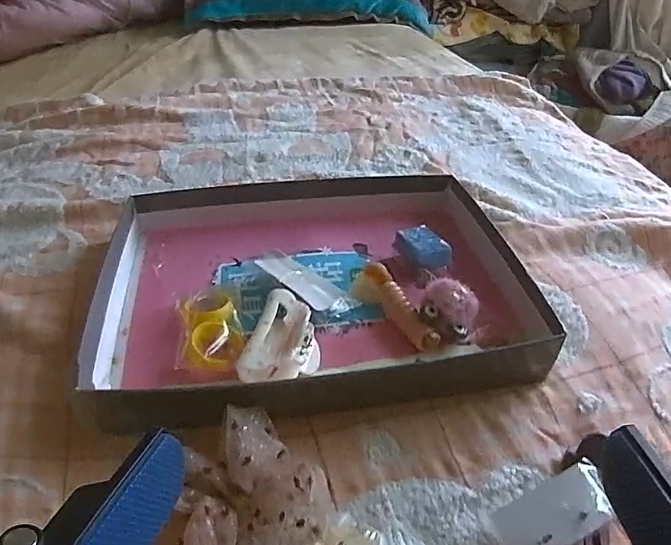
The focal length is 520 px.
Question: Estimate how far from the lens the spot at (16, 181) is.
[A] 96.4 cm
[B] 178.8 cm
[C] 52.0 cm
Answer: [C]

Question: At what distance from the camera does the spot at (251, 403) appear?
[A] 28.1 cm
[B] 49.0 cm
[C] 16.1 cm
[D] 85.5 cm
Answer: [A]

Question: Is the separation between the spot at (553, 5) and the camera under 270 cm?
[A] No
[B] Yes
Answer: [B]

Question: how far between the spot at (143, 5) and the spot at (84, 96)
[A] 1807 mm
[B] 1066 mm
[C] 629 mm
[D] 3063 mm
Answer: [C]

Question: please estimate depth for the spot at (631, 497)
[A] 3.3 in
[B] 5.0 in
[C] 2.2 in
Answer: [A]

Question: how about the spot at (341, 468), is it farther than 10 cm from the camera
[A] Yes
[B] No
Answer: [A]

